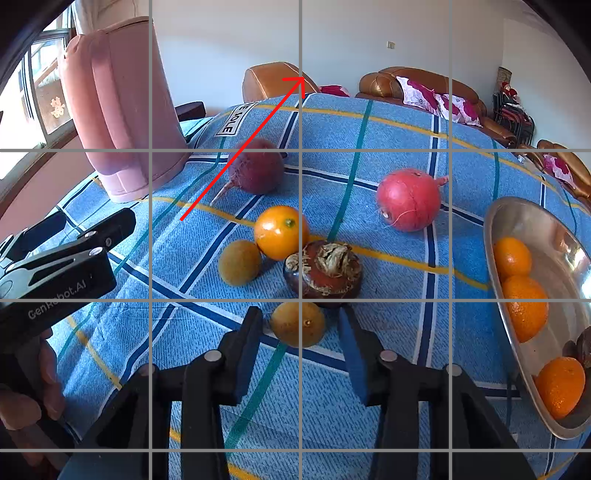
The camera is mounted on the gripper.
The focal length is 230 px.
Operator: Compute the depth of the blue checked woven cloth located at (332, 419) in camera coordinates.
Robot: Approx. 3.5 inches.
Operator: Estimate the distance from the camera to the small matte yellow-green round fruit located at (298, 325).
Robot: Approx. 4.1 inches.
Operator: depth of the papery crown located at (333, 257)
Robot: Approx. 4.8 inches.
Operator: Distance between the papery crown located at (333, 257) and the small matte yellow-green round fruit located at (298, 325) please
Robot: Approx. 1.6 inches.
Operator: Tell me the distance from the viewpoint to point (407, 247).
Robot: Approx. 6.2 inches.
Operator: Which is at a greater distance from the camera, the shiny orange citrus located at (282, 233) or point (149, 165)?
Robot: Point (149, 165).
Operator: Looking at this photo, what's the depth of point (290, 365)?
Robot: Approx. 4.3 inches.
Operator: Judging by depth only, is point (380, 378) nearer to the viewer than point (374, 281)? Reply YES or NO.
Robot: YES.
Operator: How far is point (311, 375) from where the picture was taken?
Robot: Approx. 4.2 inches.
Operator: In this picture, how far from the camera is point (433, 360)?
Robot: Approx. 4.0 inches.
